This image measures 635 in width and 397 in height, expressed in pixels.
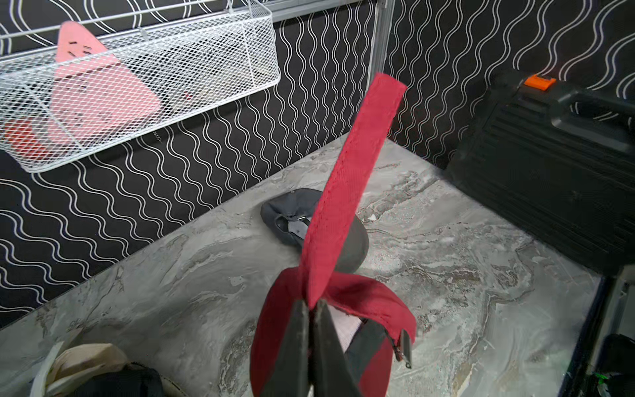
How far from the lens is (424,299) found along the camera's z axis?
0.45 m

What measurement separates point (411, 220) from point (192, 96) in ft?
1.77

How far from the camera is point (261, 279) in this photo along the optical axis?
1.590ft

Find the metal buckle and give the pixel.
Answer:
[403, 346]

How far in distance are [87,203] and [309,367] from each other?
0.60 m

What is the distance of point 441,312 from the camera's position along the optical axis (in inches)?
16.91

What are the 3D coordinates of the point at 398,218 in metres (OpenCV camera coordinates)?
(0.222, 0.075, 0.576)

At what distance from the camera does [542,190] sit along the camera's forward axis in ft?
1.54

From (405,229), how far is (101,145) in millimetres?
596

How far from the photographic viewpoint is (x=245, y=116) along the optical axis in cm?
56.6

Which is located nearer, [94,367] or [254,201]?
[94,367]

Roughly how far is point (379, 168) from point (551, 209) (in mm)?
389

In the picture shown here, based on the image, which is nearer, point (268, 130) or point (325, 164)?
point (268, 130)

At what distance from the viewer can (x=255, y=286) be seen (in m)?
0.47

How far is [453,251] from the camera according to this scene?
51.0cm

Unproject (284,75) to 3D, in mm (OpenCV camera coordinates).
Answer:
(-75, -275, 580)

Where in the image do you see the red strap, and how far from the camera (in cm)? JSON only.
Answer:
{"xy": [354, 179], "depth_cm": 9.7}

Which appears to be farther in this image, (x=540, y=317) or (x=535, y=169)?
(x=535, y=169)

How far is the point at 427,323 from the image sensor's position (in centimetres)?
41.8
